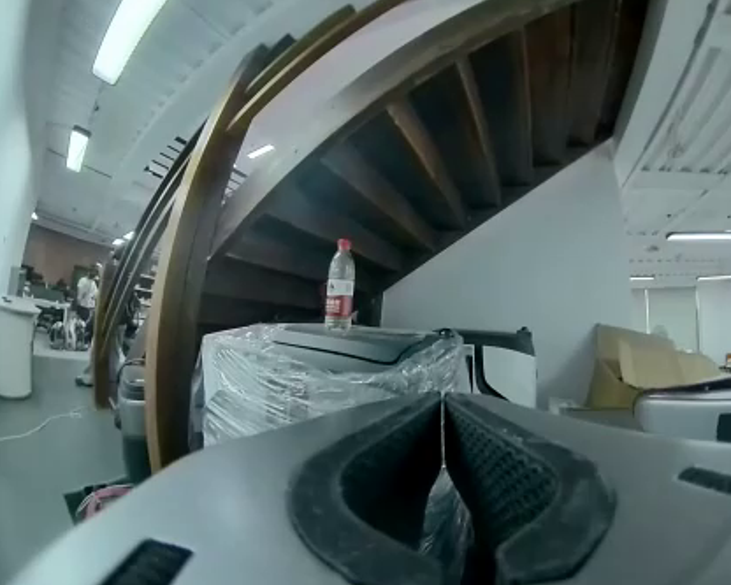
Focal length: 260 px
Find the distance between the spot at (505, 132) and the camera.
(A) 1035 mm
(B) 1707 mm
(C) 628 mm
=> (A)
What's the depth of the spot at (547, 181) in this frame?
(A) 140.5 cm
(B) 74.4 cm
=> (A)
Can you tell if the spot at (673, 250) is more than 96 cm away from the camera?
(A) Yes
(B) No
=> (A)
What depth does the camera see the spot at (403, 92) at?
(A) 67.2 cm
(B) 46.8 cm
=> (A)
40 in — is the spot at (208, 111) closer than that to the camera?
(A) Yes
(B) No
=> (B)
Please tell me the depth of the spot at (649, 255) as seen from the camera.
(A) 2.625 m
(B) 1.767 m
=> (A)
